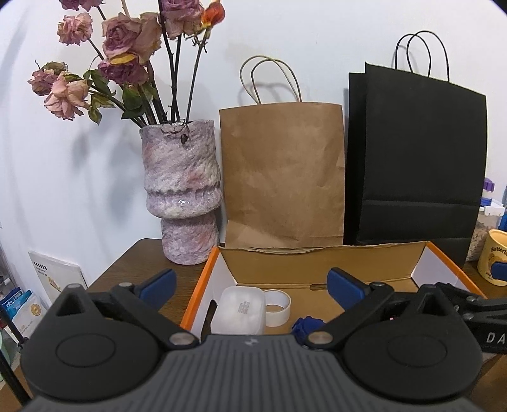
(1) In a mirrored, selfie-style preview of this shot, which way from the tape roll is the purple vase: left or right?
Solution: right
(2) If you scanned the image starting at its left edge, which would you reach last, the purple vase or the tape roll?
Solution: the tape roll
